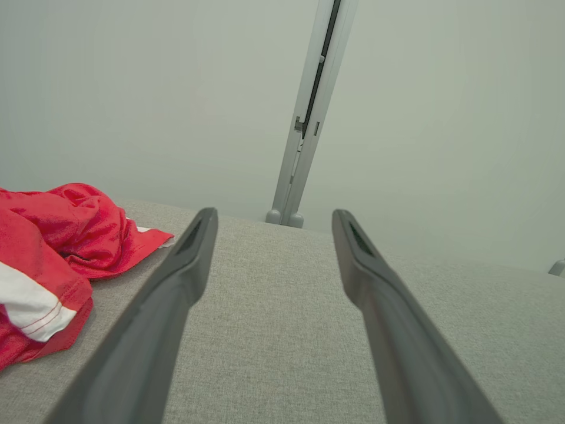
What depth does the camera see pixel (269, 270) at?
1: 36.4 cm 2: 10.0 cm 3: 19.1 cm 4: 5.3 cm

1

Measure how much further back pixel (516, 252) is relative to pixel (91, 241).
1: 127.4 cm 2: 68.6 cm 3: 236.6 cm

2

Which of pixel (378, 166) and pixel (23, 205) is at the front, depth-wise?
1: pixel (23, 205) 2: pixel (378, 166)

1

What's the camera depth reading for pixel (351, 398)?
1: 47.5 cm 2: 24.4 cm

2

dist pixel (100, 308) to pixel (351, 398)?
1: 42.7 cm 2: 23.4 cm

2

how far apart pixel (23, 205) and pixel (378, 166)
1: 42.8 cm 2: 24.3 cm 3: 13.8 cm 4: 75.3 cm

4

Check: pixel (100, 308) nearer than 61 cm to camera?
1: Yes 2: No

1

